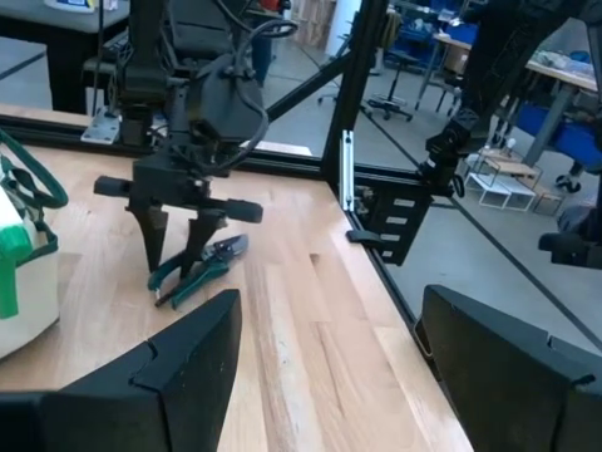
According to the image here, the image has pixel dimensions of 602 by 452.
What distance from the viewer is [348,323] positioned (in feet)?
1.480

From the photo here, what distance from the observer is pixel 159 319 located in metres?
0.393

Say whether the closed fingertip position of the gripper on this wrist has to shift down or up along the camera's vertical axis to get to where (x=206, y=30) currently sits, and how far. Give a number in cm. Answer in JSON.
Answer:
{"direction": "up", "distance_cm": 22.1}

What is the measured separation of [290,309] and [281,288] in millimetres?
36

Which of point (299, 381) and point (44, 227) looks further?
point (299, 381)

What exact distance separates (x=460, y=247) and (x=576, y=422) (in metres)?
2.682

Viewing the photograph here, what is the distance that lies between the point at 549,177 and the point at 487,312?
14.424 ft

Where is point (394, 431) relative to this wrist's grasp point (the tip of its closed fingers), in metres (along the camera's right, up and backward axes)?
(0.072, -0.155, -0.236)

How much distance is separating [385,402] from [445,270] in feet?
6.746

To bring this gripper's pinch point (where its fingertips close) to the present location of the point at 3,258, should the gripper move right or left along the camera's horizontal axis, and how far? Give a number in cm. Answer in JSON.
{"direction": "left", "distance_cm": 17.2}

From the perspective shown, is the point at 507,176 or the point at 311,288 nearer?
the point at 311,288

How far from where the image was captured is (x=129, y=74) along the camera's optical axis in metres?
0.620

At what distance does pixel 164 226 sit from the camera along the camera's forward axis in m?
0.440

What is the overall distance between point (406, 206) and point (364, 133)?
10.864 ft

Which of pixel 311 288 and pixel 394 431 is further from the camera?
pixel 311 288

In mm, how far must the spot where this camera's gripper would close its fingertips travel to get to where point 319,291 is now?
382

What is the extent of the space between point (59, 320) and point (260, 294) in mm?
200

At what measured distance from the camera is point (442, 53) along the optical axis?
17.618 feet

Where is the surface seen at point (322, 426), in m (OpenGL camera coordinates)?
(0.018, -0.166, -0.335)

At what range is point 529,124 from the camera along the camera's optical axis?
382.5 centimetres

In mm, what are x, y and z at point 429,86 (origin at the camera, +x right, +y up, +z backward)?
(1724, 1877, -5495)

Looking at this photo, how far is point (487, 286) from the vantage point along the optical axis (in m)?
2.230

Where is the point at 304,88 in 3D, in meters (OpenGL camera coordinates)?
(0.005, 0.233, -0.692)

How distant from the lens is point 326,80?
691 mm

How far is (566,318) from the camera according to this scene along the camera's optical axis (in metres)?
2.152

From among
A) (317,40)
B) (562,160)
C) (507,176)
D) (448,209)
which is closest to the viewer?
(448,209)

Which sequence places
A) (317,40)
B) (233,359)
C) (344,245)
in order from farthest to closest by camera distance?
(317,40)
(344,245)
(233,359)
